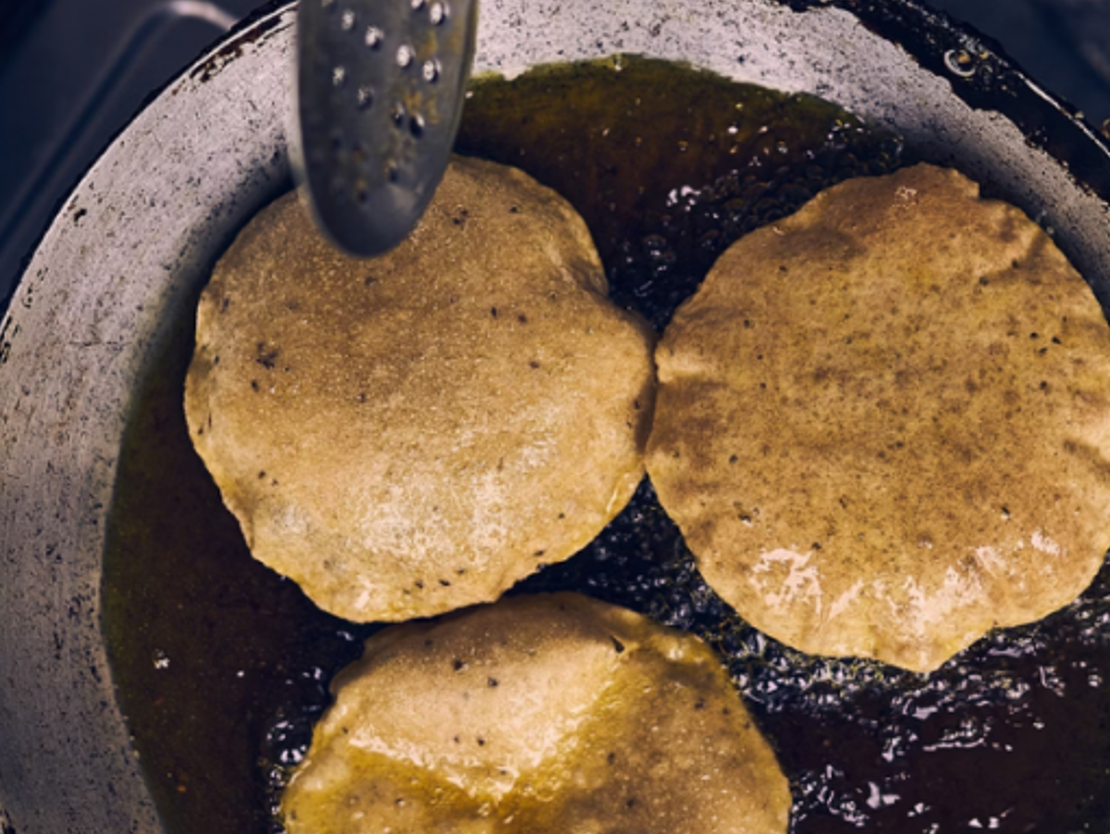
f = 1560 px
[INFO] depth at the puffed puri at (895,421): 0.365 metres
